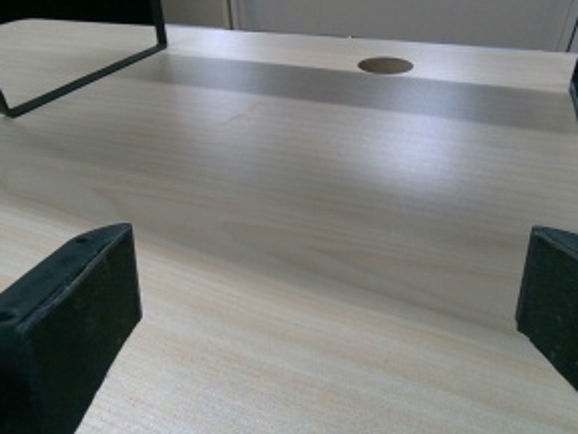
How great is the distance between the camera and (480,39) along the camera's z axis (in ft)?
4.09

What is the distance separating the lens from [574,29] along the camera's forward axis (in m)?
1.13

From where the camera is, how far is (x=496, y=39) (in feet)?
4.03

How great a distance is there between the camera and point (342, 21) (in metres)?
1.40

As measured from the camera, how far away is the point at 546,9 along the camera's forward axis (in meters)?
1.14
